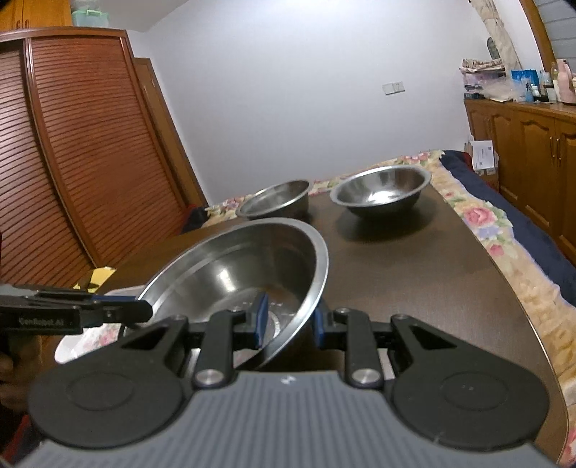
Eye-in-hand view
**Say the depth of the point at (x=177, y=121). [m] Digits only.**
2.21

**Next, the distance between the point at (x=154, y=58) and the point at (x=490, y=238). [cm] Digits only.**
288

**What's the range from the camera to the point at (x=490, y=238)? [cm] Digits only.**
56

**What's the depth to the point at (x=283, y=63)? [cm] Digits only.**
180

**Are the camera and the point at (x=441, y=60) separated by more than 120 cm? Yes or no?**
Yes.

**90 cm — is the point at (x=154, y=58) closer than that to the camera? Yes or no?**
No.

